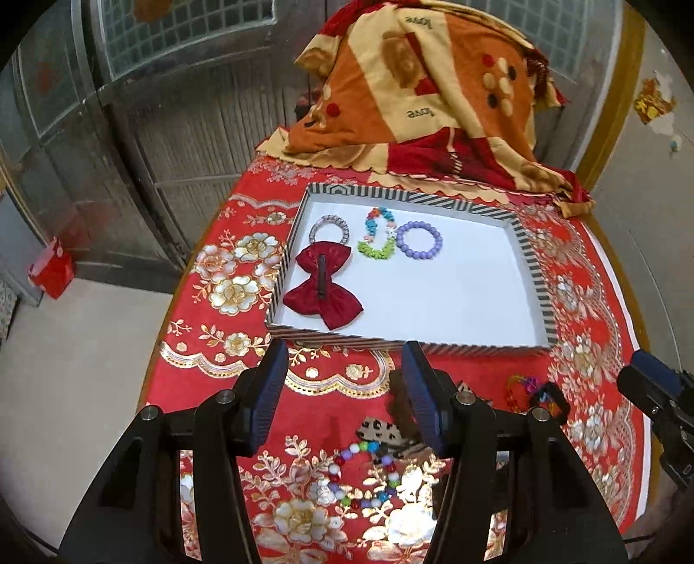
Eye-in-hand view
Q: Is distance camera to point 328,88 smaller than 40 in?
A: yes
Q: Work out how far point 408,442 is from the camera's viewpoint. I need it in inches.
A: The camera is 8.2 in from point 408,442.
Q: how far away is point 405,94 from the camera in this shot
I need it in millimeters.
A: It's about 441 mm away.
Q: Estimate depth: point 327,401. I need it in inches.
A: It's about 9.5 in away.
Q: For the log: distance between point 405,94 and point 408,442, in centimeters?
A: It comes to 58.7 cm.
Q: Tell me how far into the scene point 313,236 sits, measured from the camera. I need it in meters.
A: Roughly 0.352 m.
